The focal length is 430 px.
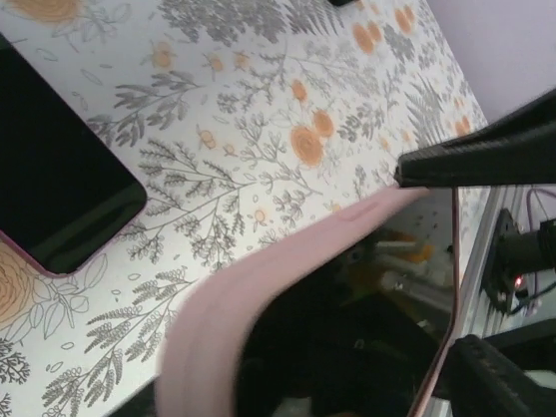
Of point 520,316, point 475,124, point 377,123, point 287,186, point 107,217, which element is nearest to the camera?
point 107,217

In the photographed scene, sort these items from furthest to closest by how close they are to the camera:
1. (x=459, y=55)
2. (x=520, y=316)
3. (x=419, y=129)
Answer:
1. (x=459, y=55)
2. (x=520, y=316)
3. (x=419, y=129)

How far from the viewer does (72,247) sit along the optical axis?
0.772ft

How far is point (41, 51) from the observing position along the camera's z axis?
0.259 metres

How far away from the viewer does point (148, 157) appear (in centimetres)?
28.4

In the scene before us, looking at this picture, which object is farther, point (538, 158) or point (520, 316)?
point (520, 316)

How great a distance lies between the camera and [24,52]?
253 millimetres

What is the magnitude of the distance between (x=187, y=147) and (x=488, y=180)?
225 mm

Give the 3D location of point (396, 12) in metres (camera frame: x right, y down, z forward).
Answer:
(0.176, -0.290, 0.617)

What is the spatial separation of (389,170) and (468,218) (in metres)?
0.194

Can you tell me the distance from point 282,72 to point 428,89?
1.043ft

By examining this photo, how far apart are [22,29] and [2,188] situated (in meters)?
0.095

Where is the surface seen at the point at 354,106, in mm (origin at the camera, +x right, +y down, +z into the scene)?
(85, -113, 468)

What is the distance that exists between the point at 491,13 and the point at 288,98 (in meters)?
0.553

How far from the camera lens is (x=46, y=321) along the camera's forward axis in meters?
0.223

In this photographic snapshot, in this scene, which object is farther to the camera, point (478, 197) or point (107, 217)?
point (478, 197)

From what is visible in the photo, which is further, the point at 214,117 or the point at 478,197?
the point at 478,197

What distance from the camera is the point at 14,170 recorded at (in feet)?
0.747

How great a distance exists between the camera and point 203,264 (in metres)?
0.288

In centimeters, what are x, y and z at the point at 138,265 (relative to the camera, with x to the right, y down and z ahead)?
(-7.9, 3.3, 26.1)

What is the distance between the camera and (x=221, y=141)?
32.7cm

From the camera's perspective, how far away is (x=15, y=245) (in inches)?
8.59

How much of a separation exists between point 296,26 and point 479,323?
1.366ft
